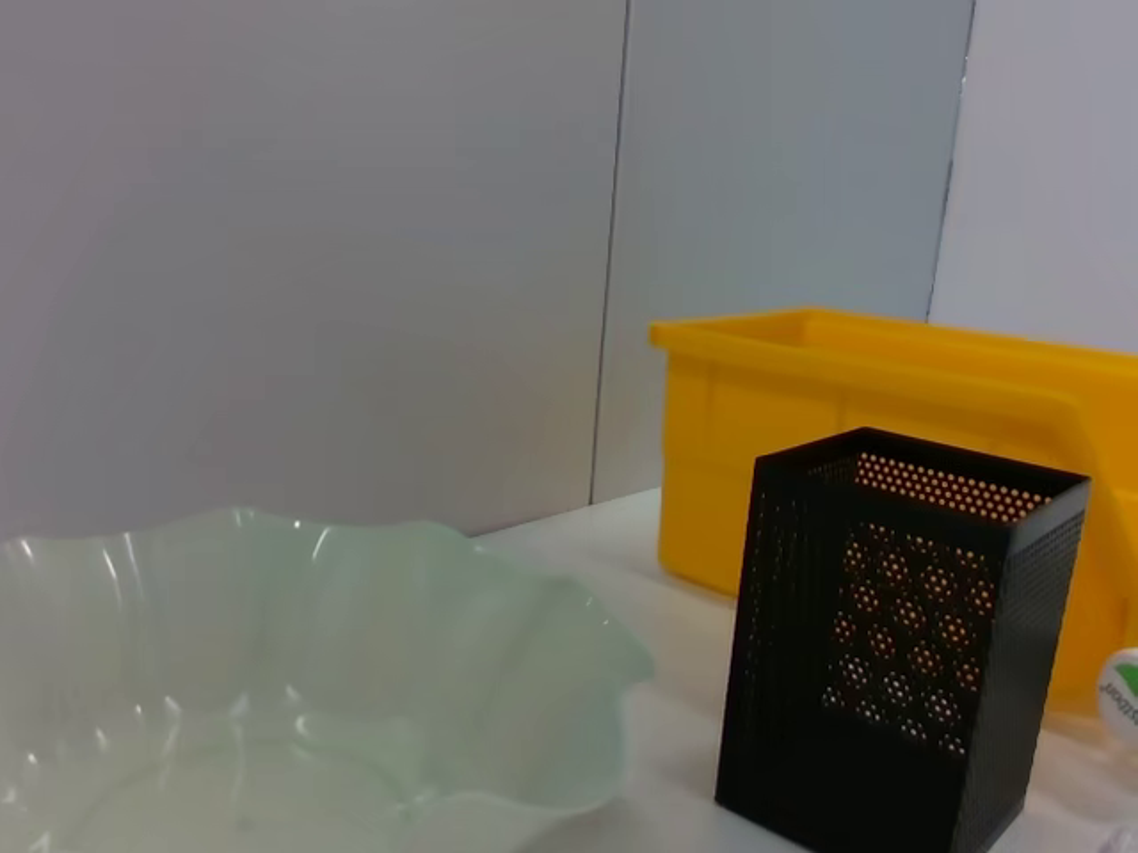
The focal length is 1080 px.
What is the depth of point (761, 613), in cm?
31.2
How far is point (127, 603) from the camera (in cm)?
35.5
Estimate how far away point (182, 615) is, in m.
0.363
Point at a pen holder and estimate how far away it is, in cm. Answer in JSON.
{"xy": [900, 660], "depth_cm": 28.7}
